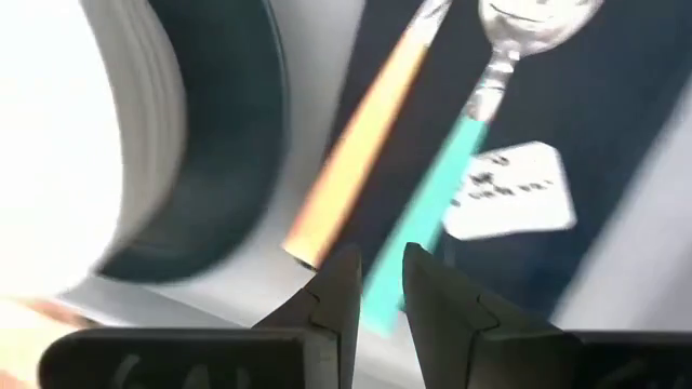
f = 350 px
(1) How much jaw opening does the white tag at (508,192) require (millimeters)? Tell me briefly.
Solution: The estimated width of the white tag at (508,192) is 45 millimeters.
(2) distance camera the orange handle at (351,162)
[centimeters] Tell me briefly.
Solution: The estimated depth of the orange handle at (351,162) from the camera is 15.9 centimeters.
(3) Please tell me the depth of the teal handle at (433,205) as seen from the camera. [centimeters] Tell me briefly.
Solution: From where the picture was taken, the teal handle at (433,205) is about 15.5 centimeters away.
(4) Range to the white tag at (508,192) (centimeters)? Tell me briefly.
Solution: The distance between the lens and the white tag at (508,192) is 14.9 centimeters.
